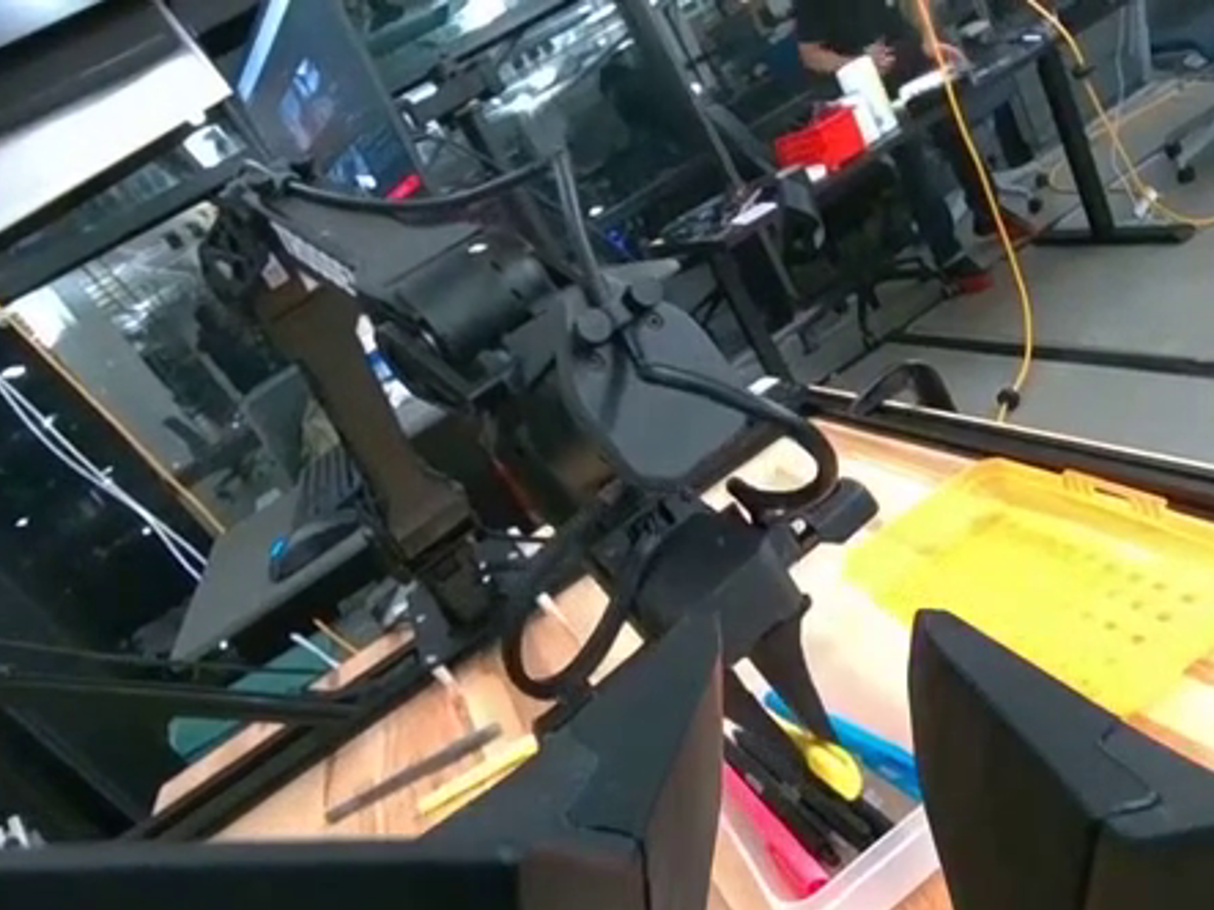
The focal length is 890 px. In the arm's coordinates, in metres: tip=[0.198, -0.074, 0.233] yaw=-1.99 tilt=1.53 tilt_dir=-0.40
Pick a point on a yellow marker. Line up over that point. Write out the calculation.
Yellow marker: pixel (834, 766)
Spot straight below the gripper: below the picture
Error right in the picture: about -0.068 m
Error up in the picture: about 0.227 m
Picture right, in the arm's axes = (cos(yaw), sin(yaw)) = (cos(-1.99), sin(-1.99)) = (-0.407, -0.913)
Picture up, in the arm's axes = (-sin(yaw), cos(yaw)) = (0.913, -0.407)
Move = error right * picture right + error up * picture up = -0.068 * (-0.407, -0.913) + 0.227 * (0.913, -0.407) = (0.235, -0.030) m
Target = tip + move = (0.198, -0.074) + (0.235, -0.030) = (0.433, -0.104) m
Length of the move = sqrt(0.235^2 + (-0.030)^2) = 0.237 m
Lined up before moving (within 0.02 m)? 0.237 >= 0.02, so no
